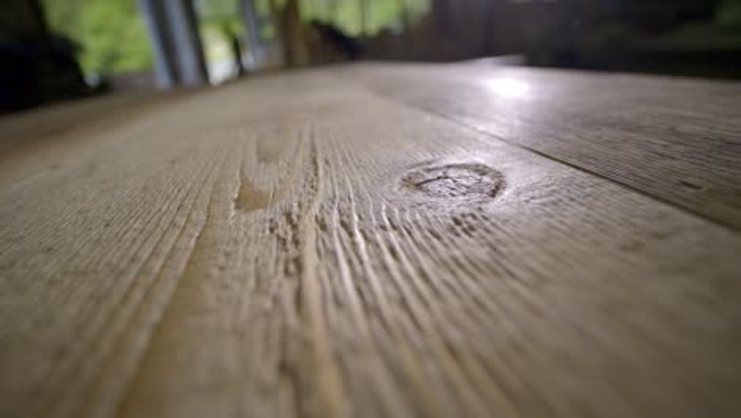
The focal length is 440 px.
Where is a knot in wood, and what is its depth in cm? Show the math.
Location: (456, 181)
Endpoints: (402, 181), (502, 182)
Size in the image = sqrt((502 - 402)**2 + (182 - 181)**2) = 100 px
Physical size ~ 3.0 cm
Distance from the camera = focal length * physical size / size in the image = 440 * 3.0 / 100 = 13.2 cm
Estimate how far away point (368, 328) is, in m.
0.08
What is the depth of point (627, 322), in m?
0.08
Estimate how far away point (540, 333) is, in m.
0.08
